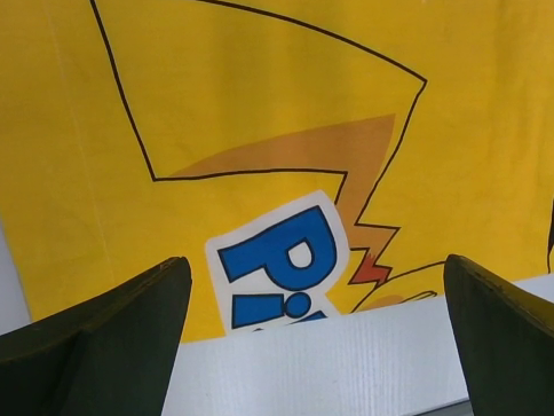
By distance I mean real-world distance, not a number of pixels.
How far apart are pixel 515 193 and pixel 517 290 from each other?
0.204 metres

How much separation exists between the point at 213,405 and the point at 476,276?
232mm

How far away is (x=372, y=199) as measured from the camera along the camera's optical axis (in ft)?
0.860

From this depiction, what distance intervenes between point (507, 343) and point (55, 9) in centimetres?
21.1

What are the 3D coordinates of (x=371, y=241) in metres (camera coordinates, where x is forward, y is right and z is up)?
(0.273, 0.059, -0.021)

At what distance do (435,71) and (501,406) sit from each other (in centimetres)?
18.9

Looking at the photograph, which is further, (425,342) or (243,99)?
(425,342)

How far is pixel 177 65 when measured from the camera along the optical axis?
21.4 centimetres

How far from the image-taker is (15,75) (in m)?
0.203

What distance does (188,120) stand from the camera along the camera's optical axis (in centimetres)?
22.5

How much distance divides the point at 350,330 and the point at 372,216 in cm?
8.4

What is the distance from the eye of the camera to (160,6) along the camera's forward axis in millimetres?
203

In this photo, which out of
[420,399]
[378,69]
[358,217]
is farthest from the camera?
[420,399]

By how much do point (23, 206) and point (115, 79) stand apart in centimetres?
7.7

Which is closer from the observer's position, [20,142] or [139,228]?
[20,142]

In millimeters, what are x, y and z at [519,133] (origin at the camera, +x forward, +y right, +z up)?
(265, 150, 46)

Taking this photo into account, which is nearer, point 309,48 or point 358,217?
point 309,48

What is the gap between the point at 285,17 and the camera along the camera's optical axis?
21.5 cm

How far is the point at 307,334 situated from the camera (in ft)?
0.952

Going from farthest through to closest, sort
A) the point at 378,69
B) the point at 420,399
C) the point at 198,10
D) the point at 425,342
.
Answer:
the point at 420,399 > the point at 425,342 > the point at 378,69 > the point at 198,10

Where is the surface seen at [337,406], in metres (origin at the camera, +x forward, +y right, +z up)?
(0.322, 0.044, -0.144)

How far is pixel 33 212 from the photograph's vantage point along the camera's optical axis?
22.6 cm

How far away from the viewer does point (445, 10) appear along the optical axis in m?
0.228
